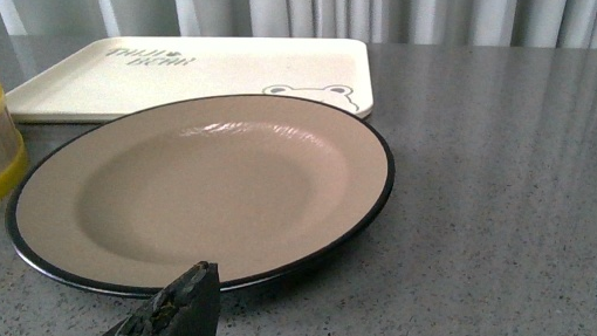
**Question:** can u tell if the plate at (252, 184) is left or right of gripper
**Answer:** To bring the tool in line with the plate at (252, 184), nudge it left.

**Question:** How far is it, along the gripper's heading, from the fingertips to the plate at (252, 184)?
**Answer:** Moving straight along its axis, the tool tip reaches the level of the plate at (252, 184) after 206 mm.

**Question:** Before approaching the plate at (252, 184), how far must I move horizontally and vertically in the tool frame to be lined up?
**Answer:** In the tool frame, pointing the fingers straight at the plate at (252, 184) calls for a shift of 86 mm left and 104 mm down.

